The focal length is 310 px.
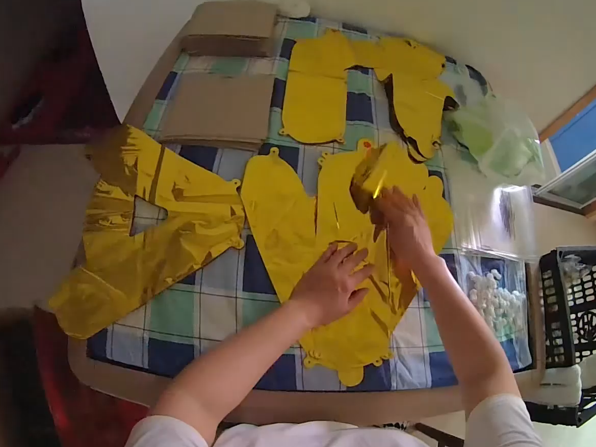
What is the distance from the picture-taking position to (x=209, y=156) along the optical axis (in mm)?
526

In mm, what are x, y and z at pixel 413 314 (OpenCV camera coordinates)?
(189, 152, 479)

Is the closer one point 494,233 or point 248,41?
point 494,233

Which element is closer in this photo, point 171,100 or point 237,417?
point 237,417

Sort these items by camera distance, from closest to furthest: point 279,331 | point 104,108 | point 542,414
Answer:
point 279,331 → point 542,414 → point 104,108

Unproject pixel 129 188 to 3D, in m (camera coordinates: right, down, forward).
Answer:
(-0.296, -0.062, 0.488)

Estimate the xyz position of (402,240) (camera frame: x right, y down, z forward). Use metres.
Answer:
(0.166, 0.027, 0.482)

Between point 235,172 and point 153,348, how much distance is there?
311mm

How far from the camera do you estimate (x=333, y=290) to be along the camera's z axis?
430 mm

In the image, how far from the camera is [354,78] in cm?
66.0

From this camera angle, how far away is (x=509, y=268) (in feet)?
1.781

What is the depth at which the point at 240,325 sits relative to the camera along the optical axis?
43.9cm

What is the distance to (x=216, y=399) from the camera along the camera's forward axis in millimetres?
295

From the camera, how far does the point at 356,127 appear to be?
23.58 inches

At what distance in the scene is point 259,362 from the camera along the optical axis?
361 mm

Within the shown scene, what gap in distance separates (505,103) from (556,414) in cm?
71.7

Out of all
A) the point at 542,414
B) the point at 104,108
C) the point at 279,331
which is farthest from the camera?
the point at 104,108

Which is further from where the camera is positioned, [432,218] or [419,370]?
[432,218]

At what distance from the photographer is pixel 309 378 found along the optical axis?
416mm

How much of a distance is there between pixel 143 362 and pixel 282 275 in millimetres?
256

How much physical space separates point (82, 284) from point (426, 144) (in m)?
0.695

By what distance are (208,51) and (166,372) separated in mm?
638

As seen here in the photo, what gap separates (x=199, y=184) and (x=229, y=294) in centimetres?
18.8
